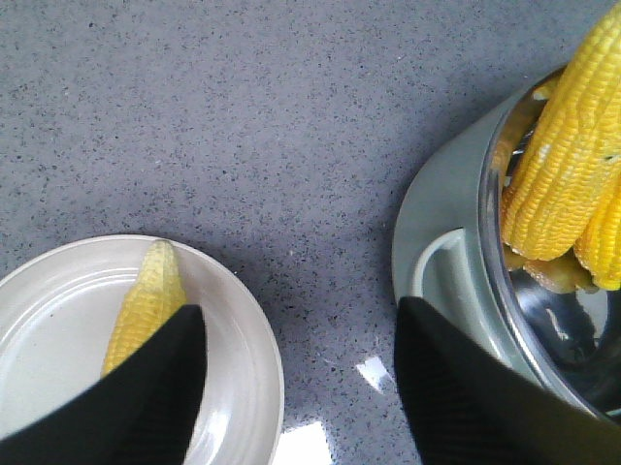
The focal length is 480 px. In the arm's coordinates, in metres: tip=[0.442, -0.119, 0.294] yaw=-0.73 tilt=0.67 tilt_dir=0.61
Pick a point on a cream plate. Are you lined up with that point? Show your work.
Cream plate: pixel (61, 300)
Going straight down, the gripper lands at: (235, 342)
Gap right in the picture ≈ -0.112 m
Gap up in the picture ≈ 0.026 m
Picture right, in the arm's axes = (cos(yaw), sin(yaw)) = (cos(-0.73), sin(-0.73)) = (0.745, -0.667)
Picture up, in the arm's axes = (-sin(yaw), cos(yaw)) = (0.667, 0.745)
Move = gap right · picture right + gap up · picture up = -0.112 · (0.745, -0.667) + 0.026 · (0.667, 0.745) = (-0.066, 0.094) m
New position = tip + move = (0.442, -0.119) + (-0.066, 0.094) = (0.376, -0.025) m
Length of the move = √((-0.066)² + 0.094²) = 0.115 m
Lined up (within 0.02 m)? 0.115 ≥ 0.02, so no
